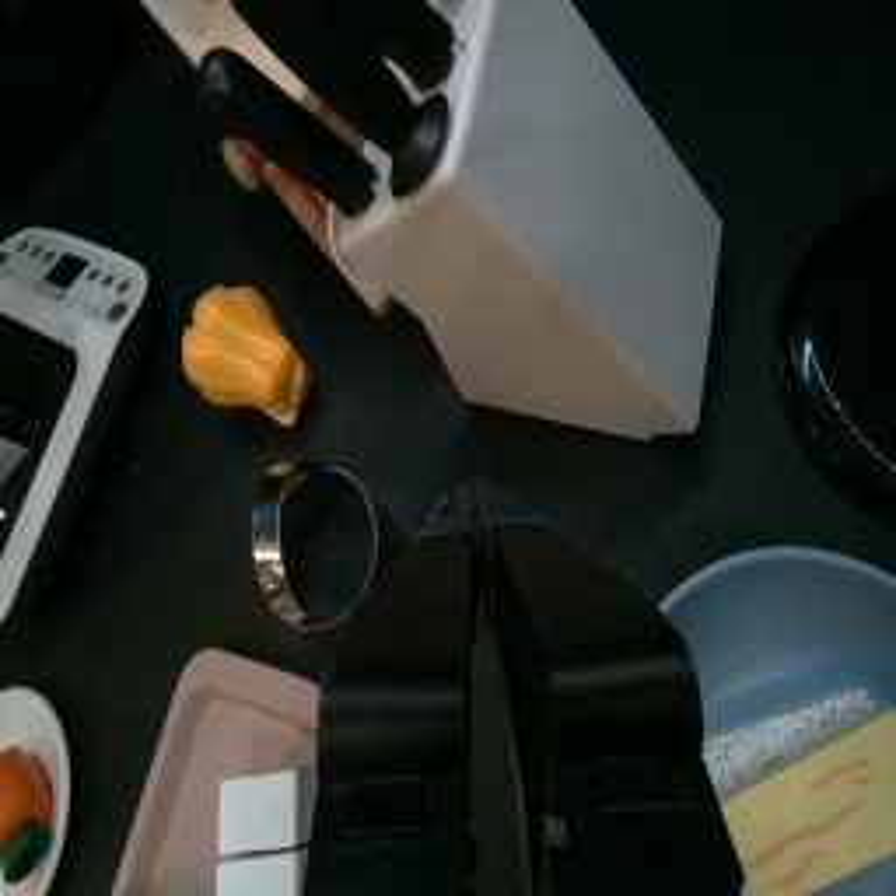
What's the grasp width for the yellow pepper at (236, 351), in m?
0.062 m
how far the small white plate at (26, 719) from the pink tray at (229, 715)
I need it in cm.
13.1 cm
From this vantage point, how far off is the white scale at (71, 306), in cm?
33.6 cm
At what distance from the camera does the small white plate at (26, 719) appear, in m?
0.295 m
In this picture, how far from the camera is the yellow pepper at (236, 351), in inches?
10.9 in
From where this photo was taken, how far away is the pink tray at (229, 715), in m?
0.260 m
